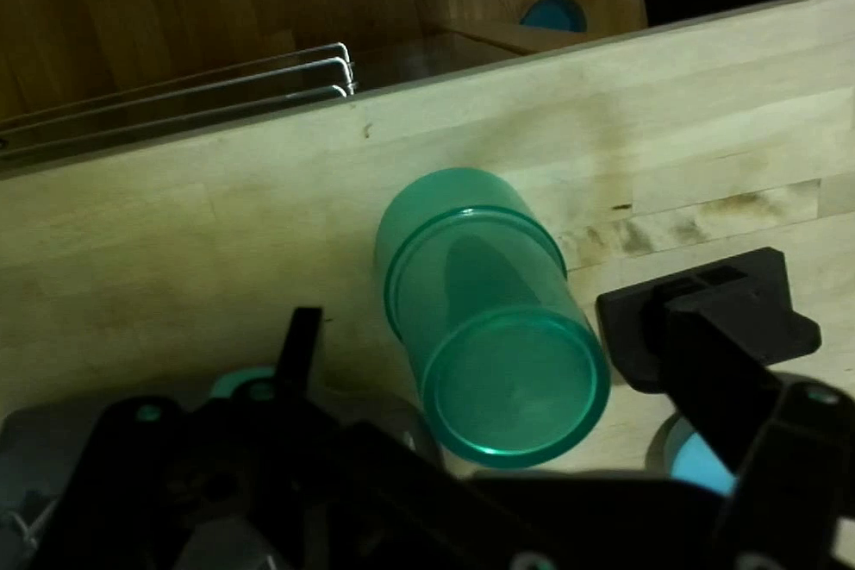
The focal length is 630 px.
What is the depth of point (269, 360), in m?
0.369
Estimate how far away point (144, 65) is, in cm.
118.5
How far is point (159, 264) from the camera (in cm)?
34.4
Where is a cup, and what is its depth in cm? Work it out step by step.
Location: (483, 314)
Edge pixels: (406, 349), (566, 286)
Apparent size = sqrt((566 - 406)**2 + (349 - 286)**2) = 172 px
Actual size ~ 6.6 cm
Depth = focal length * actual size / apparent size = 630 * 6.6 / 172 = 24.2 cm
